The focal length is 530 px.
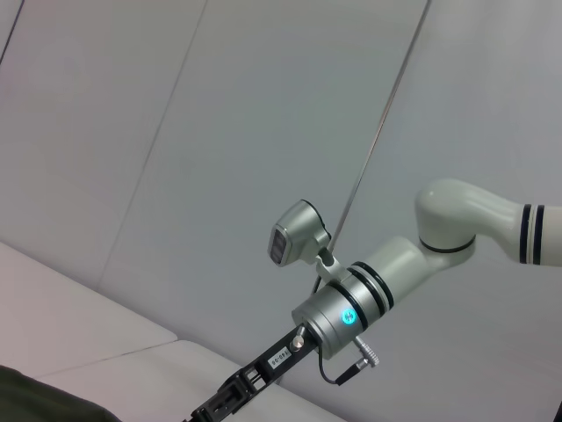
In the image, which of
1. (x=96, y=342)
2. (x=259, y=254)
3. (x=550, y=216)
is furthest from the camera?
(x=259, y=254)

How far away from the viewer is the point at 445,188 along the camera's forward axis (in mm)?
512

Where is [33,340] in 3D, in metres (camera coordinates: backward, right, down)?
(-0.661, -0.295, 0.155)

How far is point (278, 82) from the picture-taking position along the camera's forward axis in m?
0.891

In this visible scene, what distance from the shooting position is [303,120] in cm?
87.5

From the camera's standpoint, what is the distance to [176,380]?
71.0cm

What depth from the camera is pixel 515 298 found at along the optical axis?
76.5cm

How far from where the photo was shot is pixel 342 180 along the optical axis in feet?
2.786

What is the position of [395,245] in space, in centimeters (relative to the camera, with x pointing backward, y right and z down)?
(-55.2, 12.4, 3.3)

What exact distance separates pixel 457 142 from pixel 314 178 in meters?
0.221

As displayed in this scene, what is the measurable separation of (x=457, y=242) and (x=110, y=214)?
2.124 ft

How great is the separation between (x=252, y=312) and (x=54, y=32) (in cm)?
65.3

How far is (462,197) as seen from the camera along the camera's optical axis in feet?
1.660

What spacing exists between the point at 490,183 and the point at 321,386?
0.398 m

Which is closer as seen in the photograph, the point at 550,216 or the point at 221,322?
the point at 550,216

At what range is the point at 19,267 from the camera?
92.9 centimetres

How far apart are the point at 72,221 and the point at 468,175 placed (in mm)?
688

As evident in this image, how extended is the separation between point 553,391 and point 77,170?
33.52 inches

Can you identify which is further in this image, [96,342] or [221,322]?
[221,322]

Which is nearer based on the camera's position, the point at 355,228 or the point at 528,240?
the point at 528,240

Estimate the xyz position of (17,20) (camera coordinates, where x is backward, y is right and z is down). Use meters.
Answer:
(-1.053, -0.503, -0.377)

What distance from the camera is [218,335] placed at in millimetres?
891

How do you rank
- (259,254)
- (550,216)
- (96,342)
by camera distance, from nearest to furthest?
(550,216) < (96,342) < (259,254)
